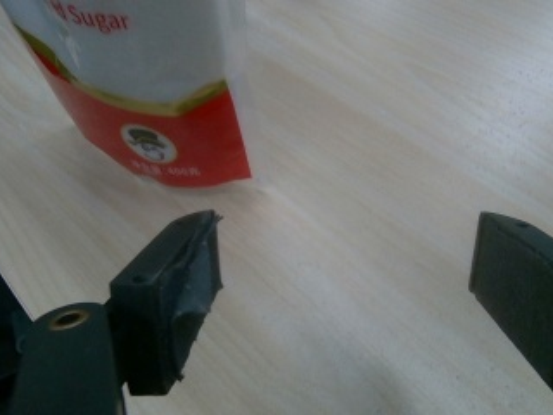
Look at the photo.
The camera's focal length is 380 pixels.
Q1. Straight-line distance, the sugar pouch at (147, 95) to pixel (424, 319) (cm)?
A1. approx. 13.8 cm

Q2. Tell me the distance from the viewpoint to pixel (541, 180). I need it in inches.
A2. approx. 7.5 in

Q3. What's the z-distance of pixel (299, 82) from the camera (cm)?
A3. approx. 24.4 cm

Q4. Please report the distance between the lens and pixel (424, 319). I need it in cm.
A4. approx. 14.8 cm

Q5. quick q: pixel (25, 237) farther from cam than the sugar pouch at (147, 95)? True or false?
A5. true

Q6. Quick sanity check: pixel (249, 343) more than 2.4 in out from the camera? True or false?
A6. true

